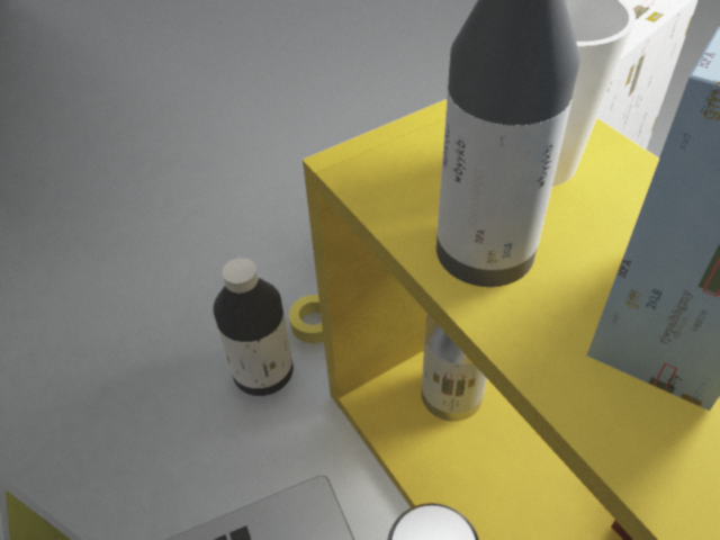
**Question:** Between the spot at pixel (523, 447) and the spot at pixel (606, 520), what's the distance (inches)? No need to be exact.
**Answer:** About 4 inches apart.

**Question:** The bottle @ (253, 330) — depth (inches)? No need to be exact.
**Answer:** Somewhere near 25 inches.

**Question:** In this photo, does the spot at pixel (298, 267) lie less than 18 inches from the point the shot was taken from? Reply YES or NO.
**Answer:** NO

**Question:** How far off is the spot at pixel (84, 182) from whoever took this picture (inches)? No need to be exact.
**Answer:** About 37 inches from the camera.

